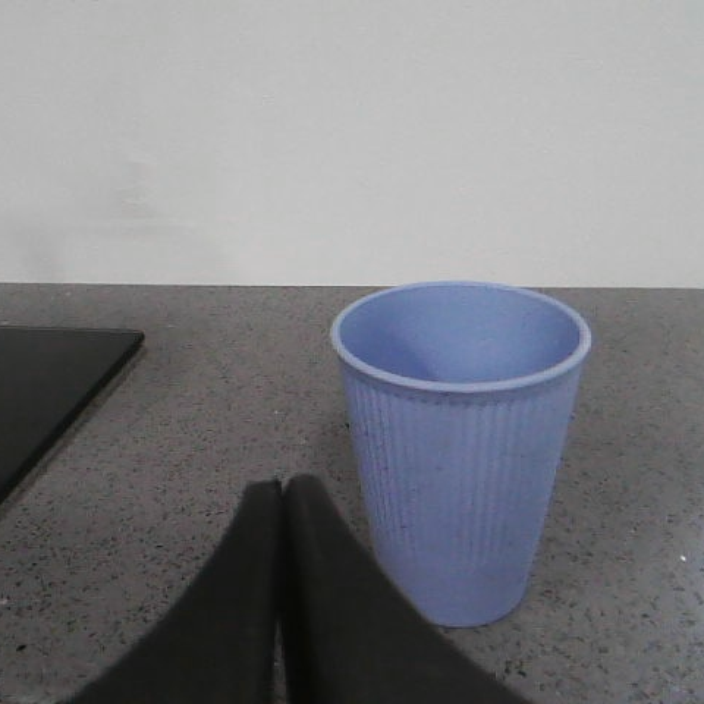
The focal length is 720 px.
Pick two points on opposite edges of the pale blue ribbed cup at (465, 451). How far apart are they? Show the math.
Physical size ≈ 6.7 cm
Endpoints: (351, 422), (554, 475)
Size in pixels = √((554 - 351)² + (475 - 422)²) = 210 px
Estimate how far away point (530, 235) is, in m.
0.519
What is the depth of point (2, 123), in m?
0.554
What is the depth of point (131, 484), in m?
0.353
